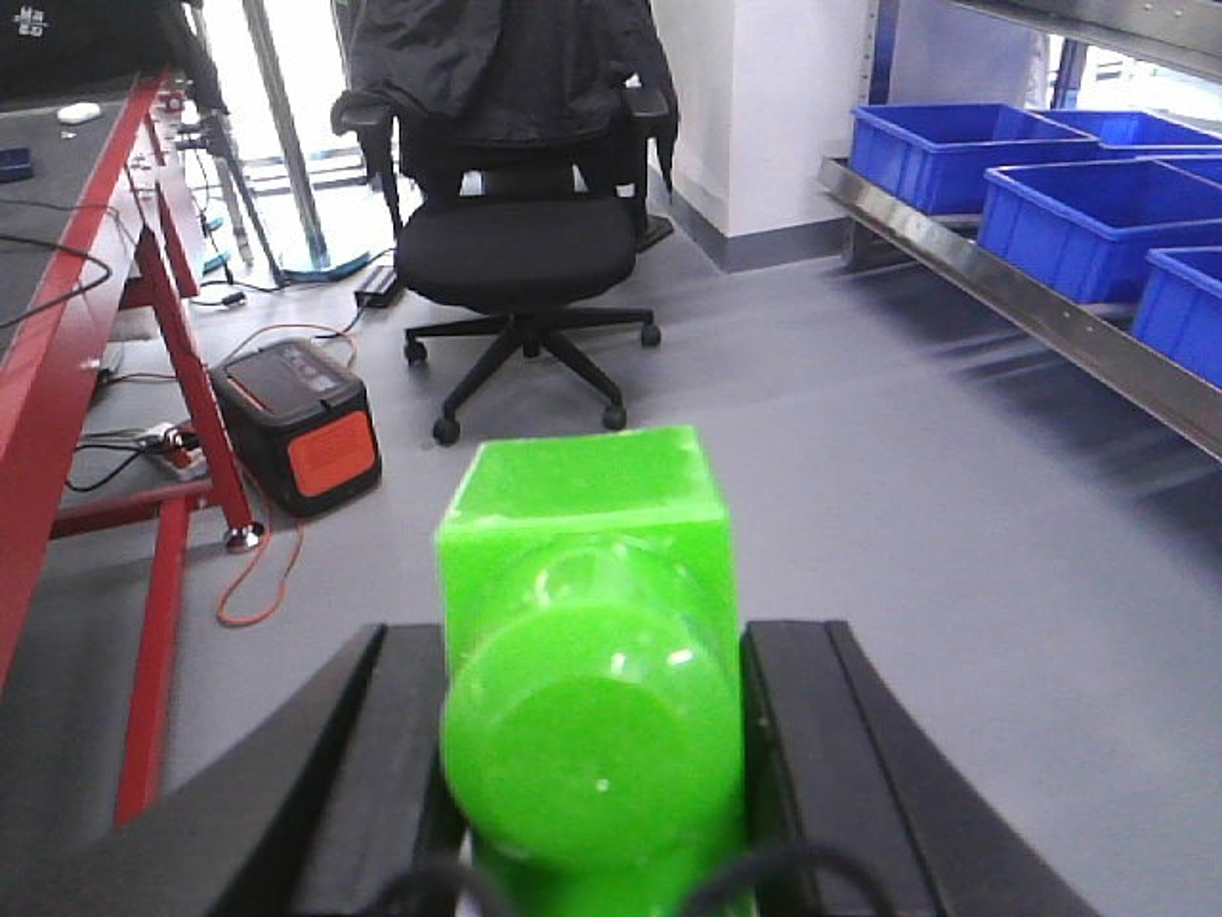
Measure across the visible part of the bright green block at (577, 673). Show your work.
Real size: about 2.9 cm
Edge pixels: (447, 678), (739, 669)
Size in the image = sqrt((739 - 447)^2 + (678 - 669)^2) = 292 px
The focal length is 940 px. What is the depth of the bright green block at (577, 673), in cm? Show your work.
Distance = focal length * real size / size in the image = 940 * 2.9 / 292 = 9.3 cm
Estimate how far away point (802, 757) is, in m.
0.09
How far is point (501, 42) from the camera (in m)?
2.07
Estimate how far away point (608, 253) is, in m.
1.93
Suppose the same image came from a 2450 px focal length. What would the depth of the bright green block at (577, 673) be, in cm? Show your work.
Distance = focal length * real size / size in the image = 2450 * 2.9 / 292 = 24.3 cm
